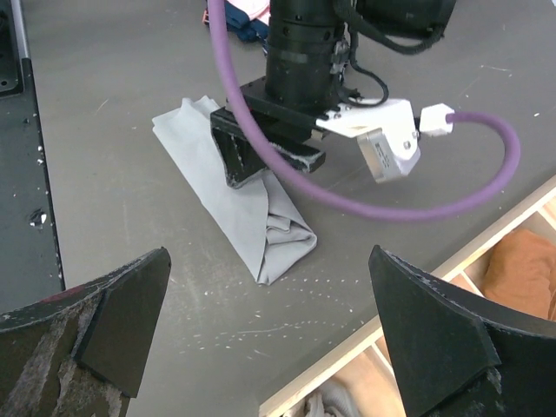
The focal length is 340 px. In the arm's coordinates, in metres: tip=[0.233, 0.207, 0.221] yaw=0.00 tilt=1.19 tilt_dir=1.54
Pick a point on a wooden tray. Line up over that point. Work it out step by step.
Wooden tray: at (360, 347)
Spot straight below the gripper: (257, 294)
Error right in the picture ≈ 0.088 m
Error up in the picture ≈ -0.048 m
Picture right, in the arm's axes = (cos(yaw), sin(yaw)) = (cos(0.00), sin(0.00)) = (1.000, 0.000)
Picture up, in the arm's axes = (-sin(yaw), cos(yaw)) = (0.000, 1.000)
Move = error right × picture right + error up × picture up = 0.088 × (1.000, 0.000) + (-0.048) × (0.000, 1.000) = (0.088, -0.048) m
Target = tip + move = (0.233, 0.207) + (0.088, -0.048) = (0.321, 0.159) m
Length of the move = √(0.088² + (-0.048)²) = 0.100 m
Already lined up (within 0.02 m)? 0.100 ≥ 0.02, so no
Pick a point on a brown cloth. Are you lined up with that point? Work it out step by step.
Brown cloth: at (519, 278)
Spot straight below the gripper: (257, 294)
Error right in the picture ≈ 0.237 m
Error up in the picture ≈ 0.010 m
Picture right, in the arm's axes = (cos(yaw), sin(yaw)) = (cos(0.00), sin(0.00)) = (1.000, 0.000)
Picture up, in the arm's axes = (-sin(yaw), cos(yaw)) = (0.000, 1.000)
Move = error right × picture right + error up × picture up = 0.237 × (1.000, 0.000) + 0.010 × (0.000, 1.000) = (0.237, 0.010) m
Target = tip + move = (0.233, 0.207) + (0.237, 0.010) = (0.470, 0.217) m
Length of the move = √(0.237² + 0.010²) = 0.237 m
Lined up (within 0.02 m)? 0.237 ≥ 0.02, so no
